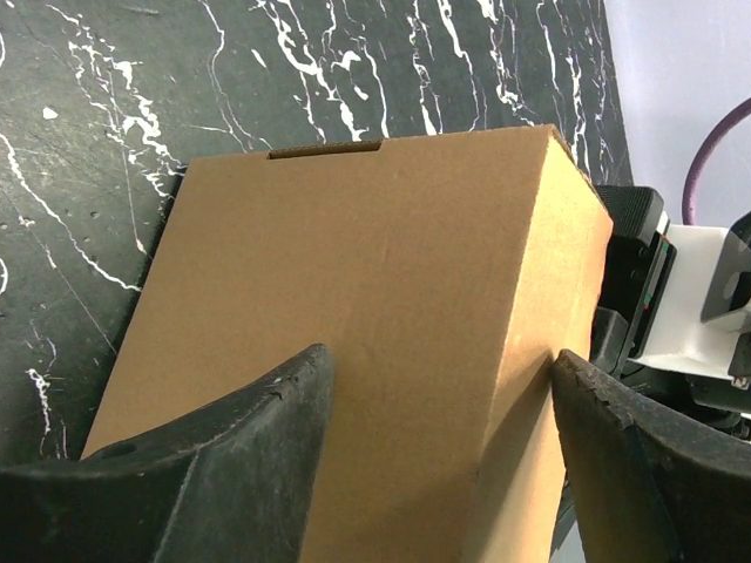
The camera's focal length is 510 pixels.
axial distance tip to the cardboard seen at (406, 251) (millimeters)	20
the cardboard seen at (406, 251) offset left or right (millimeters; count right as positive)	-9
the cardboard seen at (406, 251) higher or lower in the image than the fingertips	higher
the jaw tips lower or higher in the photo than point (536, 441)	higher
